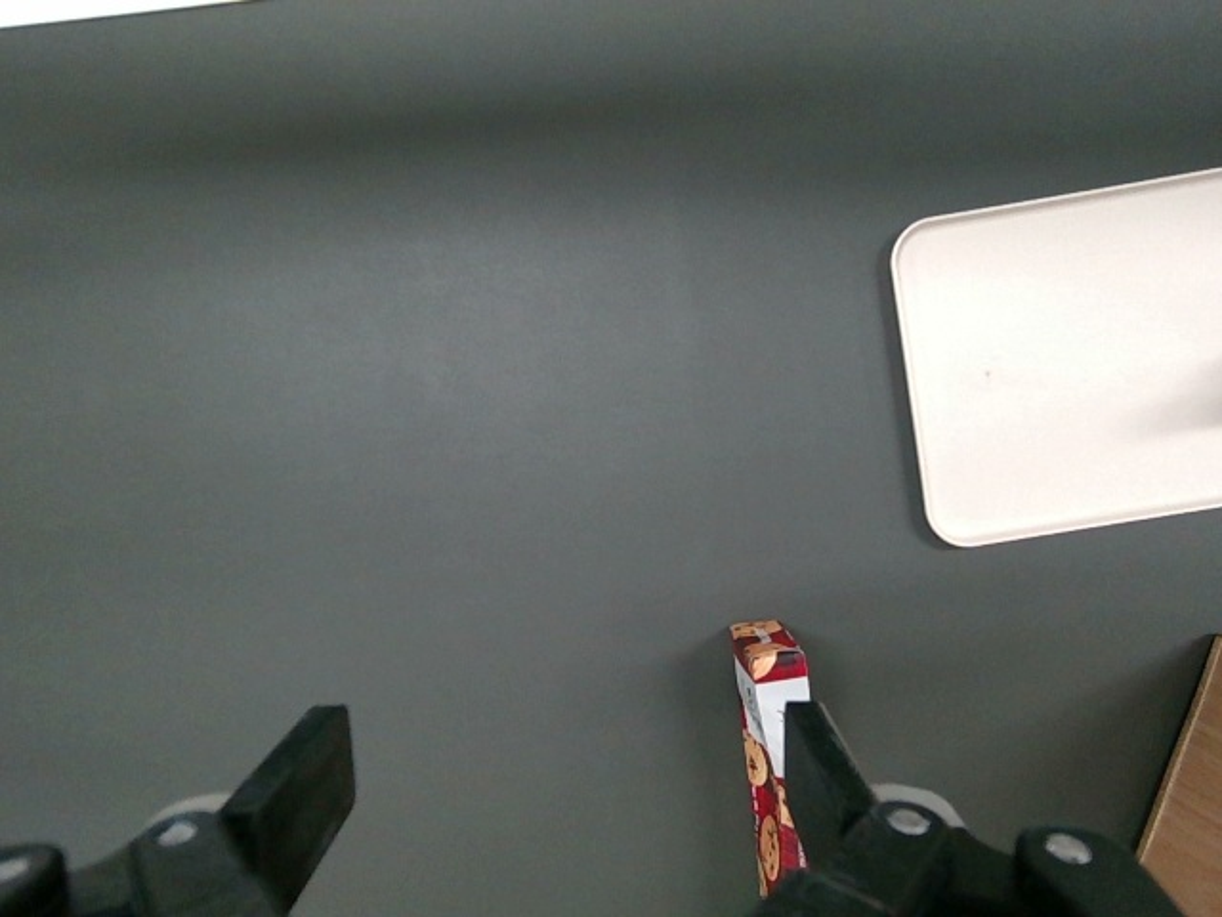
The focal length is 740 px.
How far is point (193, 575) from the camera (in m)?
0.635
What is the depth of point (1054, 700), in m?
0.620
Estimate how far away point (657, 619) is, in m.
0.626
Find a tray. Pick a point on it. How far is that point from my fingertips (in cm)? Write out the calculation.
Where the fingertips would meet: pixel (561, 705), depth ≈ 16.3 cm
Tray: pixel (1062, 316), depth ≈ 59.6 cm
Ahead = object depth - fingertip depth = 59.6 - 16.3 = 43.3 cm
Right of the fingertips ≈ 37.3 cm
Down from the fingertips ≈ -17.6 cm
Distance = sqrt(ahead^2 + right^2 + down^2) = sqrt(43.3^2 + 37.3^2 + (-17.6)^2) = 59.8 cm
